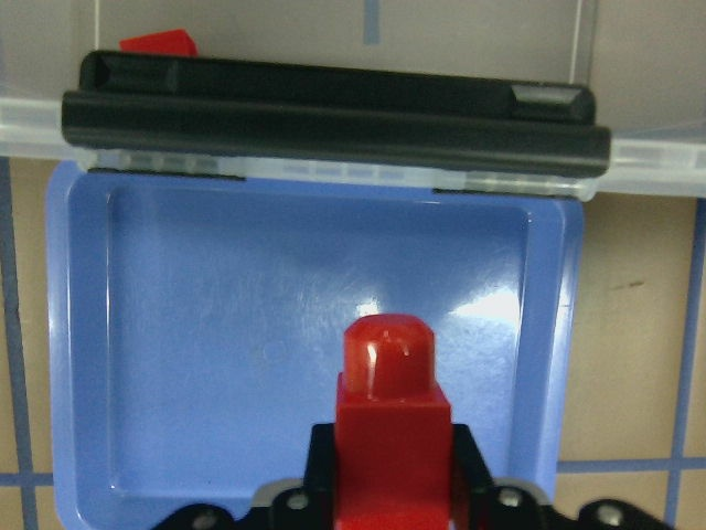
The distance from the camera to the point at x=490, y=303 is 0.36 meters.
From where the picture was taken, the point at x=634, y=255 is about 0.36 meters away.
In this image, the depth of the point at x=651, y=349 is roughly 0.37 meters.
